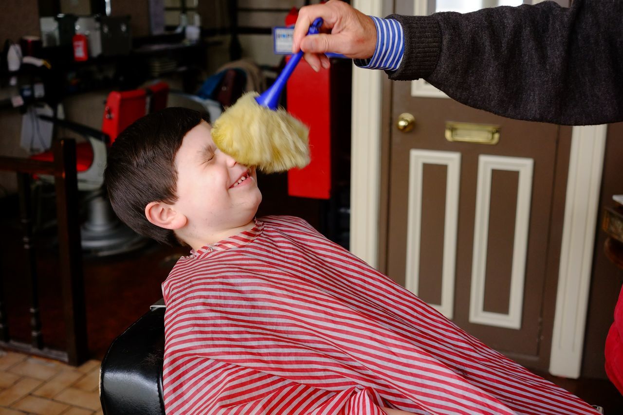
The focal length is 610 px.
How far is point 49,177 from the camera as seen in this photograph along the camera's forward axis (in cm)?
386

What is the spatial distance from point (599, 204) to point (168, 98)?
416 centimetres

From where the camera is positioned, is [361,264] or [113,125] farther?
[113,125]

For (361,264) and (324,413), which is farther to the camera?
(361,264)

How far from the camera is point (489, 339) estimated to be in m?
2.80

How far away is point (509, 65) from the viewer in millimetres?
1338

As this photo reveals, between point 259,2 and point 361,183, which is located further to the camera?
point 259,2

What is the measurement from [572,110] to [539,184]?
3.93 ft

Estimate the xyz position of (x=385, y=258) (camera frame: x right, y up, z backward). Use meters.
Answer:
(0.35, -0.24, -2.86)

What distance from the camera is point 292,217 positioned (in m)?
1.62

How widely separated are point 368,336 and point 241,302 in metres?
0.27

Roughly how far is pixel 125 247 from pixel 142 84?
2.32 m

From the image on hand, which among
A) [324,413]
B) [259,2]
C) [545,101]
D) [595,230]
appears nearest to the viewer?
[324,413]

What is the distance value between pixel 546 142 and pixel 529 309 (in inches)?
29.6

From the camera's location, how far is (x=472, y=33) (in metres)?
1.30

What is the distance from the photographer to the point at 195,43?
682 centimetres

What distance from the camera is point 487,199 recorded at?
8.60ft

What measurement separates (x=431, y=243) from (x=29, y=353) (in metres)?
1.95

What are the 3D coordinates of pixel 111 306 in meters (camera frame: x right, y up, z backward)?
(-1.11, -0.55, -3.38)

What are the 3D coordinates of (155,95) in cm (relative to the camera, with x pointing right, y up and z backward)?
(-109, 78, -426)

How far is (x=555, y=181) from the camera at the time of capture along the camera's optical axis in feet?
8.22

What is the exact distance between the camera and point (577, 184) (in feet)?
8.05

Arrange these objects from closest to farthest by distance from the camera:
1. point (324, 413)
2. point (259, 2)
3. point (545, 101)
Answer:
point (324, 413) < point (545, 101) < point (259, 2)
